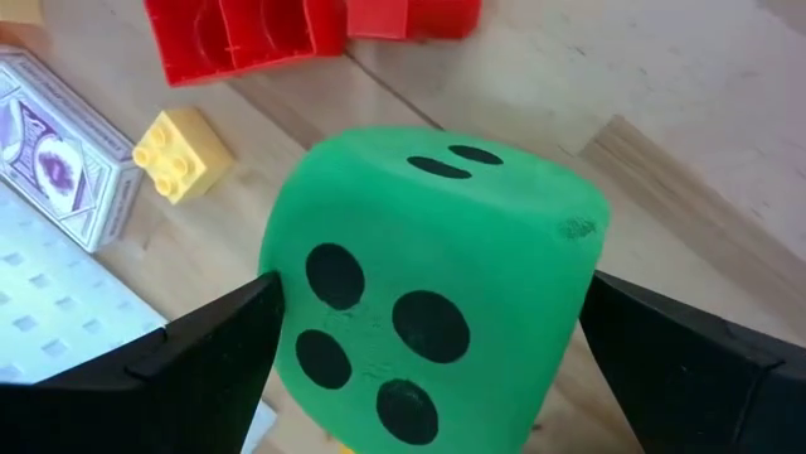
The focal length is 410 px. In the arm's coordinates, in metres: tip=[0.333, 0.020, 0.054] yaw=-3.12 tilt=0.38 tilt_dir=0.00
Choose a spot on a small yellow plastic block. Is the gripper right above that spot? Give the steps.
Small yellow plastic block: at (183, 150)
Spot straight below the gripper: (440, 294)
Error right in the picture ≈ -0.131 m
Error up in the picture ≈ 0.024 m
Picture right, in the arm's axes = (cos(yaw), sin(yaw)) = (cos(-3.12), sin(-3.12)) = (-1.000, -0.022)
Picture up, in the arm's axes = (-sin(yaw), cos(yaw)) = (0.022, -1.000)
Move = error right × picture right + error up × picture up = -0.131 × (-1.000, -0.022) + 0.024 × (0.022, -1.000) = (0.132, -0.021) m
Goal = tip + move = (0.333, 0.020) + (0.132, -0.021) = (0.465, -0.001) m
Length of the move = √(0.132² + (-0.021)²) = 0.134 m
Lined up (within 0.02 m)? 0.134 ≥ 0.02, so no
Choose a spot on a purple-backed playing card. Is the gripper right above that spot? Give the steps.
Purple-backed playing card: at (69, 133)
Spot straight below the gripper: (440, 294)
Error right in the picture ≈ -0.202 m
Error up in the picture ≈ 0.029 m
Picture right, in the arm's axes = (cos(yaw), sin(yaw)) = (cos(-3.12), sin(-3.12)) = (-1.000, -0.022)
Picture up, in the arm's axes = (-sin(yaw), cos(yaw)) = (0.022, -1.000)
Move = error right × picture right + error up × picture up = -0.202 × (-1.000, -0.022) + 0.029 × (0.022, -1.000) = (0.203, -0.025) m
Goal = tip + move = (0.333, 0.020) + (0.203, -0.025) = (0.536, -0.005) m
Length of the move = √(0.203² + (-0.025)²) = 0.205 m
Lined up (within 0.02 m)? 0.205 ≥ 0.02, so no
